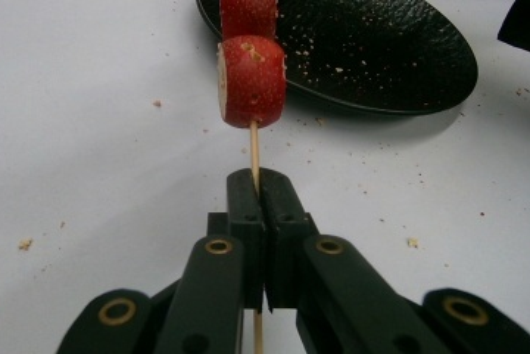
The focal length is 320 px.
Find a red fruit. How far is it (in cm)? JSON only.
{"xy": [251, 67], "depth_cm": 9.1}
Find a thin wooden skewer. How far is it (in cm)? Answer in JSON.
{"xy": [253, 158], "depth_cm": 9.9}
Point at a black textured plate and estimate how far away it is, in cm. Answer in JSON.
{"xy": [382, 59], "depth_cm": 23.4}
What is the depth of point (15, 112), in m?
0.162
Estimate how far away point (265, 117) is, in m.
0.098
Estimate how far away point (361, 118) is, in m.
0.205
